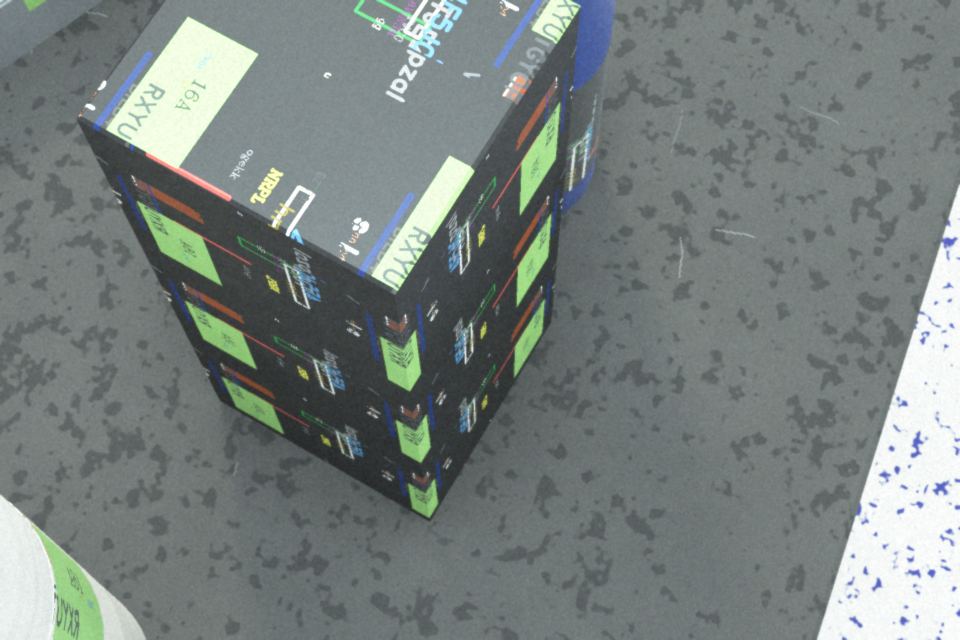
depth of the box seen at (351,211)
Give it in centimeters. Answer: 32.3 cm.
depth of the surface at (821,81)
Give it in centimeters. Answer: 53.9 cm.
depth of the surface at (0,139)
Give it in centimeters. Answer: 53.4 cm.
depth of the surface at (36,35)
Give it in centimeters. Answer: 54.1 cm.
depth of the surface at (298,295)
Give it in centimeters. Answer: 35.5 cm.
depth of the surface at (574,221)
Give it in centimeters. Answer: 52.3 cm.
Tell me how far into the scene the surface at (253,360) sits, measured from the camera. Give it in centimeters. Answer: 43.2 cm.
